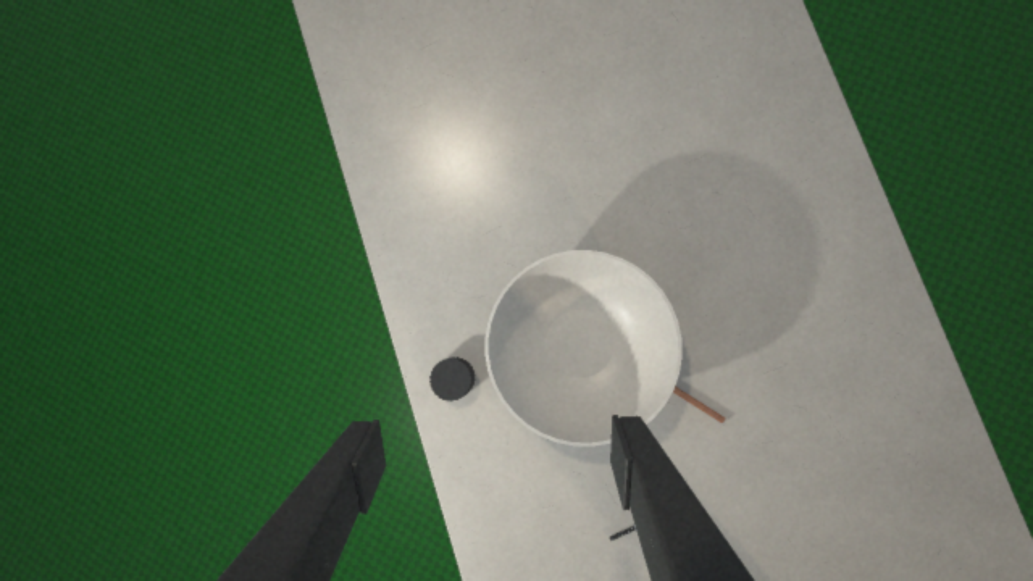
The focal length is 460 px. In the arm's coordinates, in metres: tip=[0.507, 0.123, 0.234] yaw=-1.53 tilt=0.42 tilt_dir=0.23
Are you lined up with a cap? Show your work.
Cap: pixel (452, 378)
Spot straight below the gripper: (546, 358)
Error right in the picture ≈ -0.092 m
Error up in the picture ≈ -0.016 m
Picture right, in the arm's axes = (cos(yaw), sin(yaw)) = (cos(-1.53), sin(-1.53)) = (0.041, -0.999)
Picture up, in the arm's axes = (-sin(yaw), cos(yaw)) = (0.999, 0.041)
Move = error right × picture right + error up × picture up = -0.092 × (0.041, -0.999) + (-0.016) × (0.999, 0.041) = (-0.020, 0.091) m
Target = tip + move = (0.507, 0.123) + (-0.020, 0.091) = (0.487, 0.214) m
Length of the move = √((-0.020)² + 0.091²) = 0.093 m
Lined up (within 0.02 m)? 0.093 ≥ 0.02, so no
